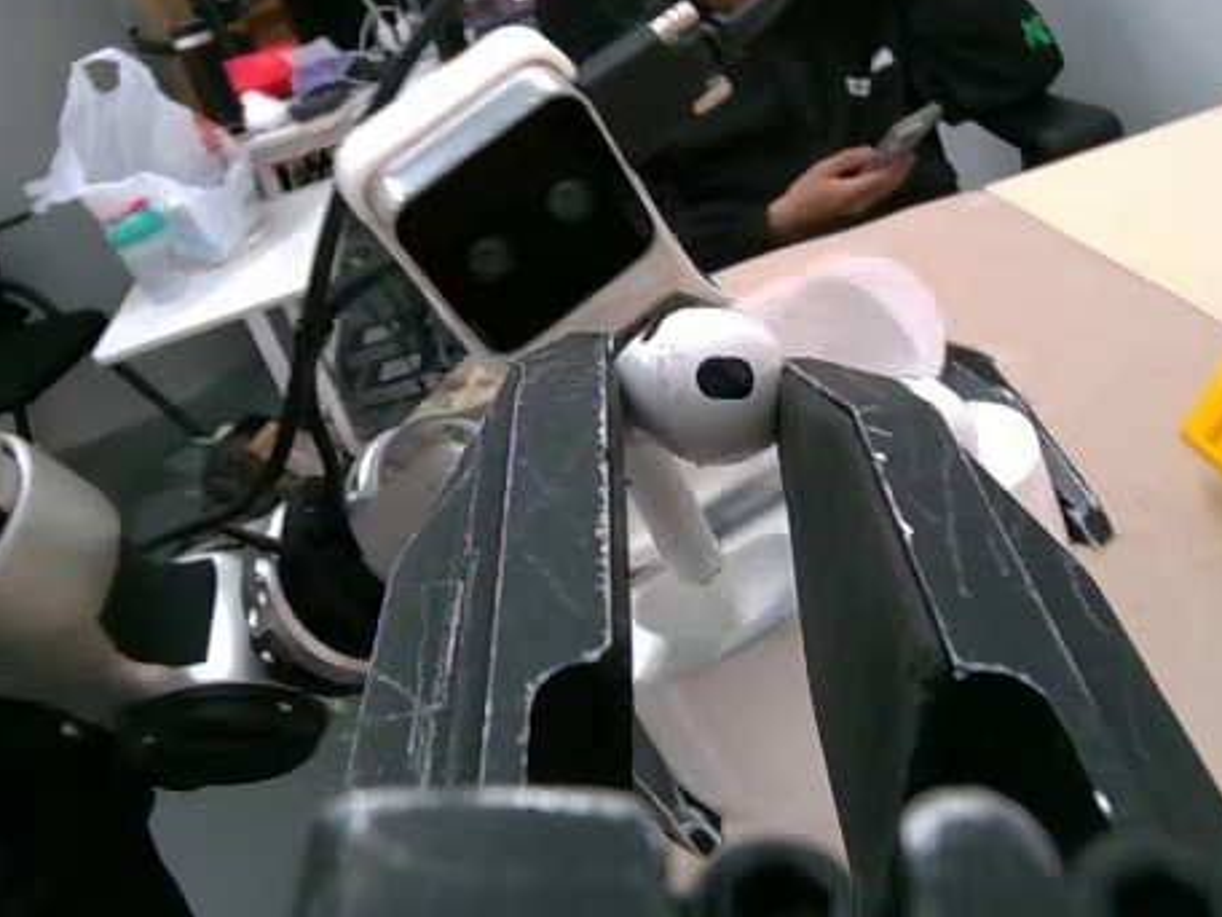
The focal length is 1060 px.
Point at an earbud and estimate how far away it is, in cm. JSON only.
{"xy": [698, 374], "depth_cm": 9.8}
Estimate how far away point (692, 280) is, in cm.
19.9
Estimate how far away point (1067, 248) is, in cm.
63.0
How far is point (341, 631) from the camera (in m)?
0.34
